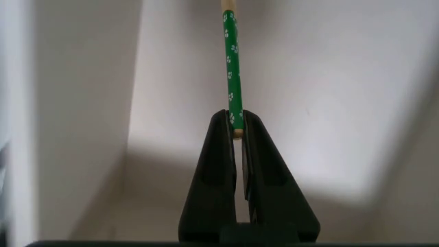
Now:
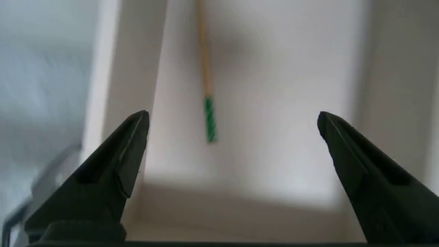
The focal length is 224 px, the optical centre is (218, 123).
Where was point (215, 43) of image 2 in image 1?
out of view
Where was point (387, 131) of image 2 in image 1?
out of view
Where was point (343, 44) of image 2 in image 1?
out of view
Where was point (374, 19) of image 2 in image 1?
out of view
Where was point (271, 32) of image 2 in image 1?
out of view
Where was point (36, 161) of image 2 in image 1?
hidden
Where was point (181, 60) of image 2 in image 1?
out of view
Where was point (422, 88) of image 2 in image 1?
out of view
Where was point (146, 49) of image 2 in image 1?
out of view
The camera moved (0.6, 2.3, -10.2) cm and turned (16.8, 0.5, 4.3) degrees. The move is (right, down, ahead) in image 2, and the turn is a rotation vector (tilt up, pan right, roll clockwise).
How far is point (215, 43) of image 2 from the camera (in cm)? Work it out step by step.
Match in image 1: out of view, so can't triangulate
Depth ≈ 36.7 cm
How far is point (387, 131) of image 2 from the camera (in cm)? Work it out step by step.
Match in image 1: out of view, so can't triangulate
Depth ≈ 27.4 cm
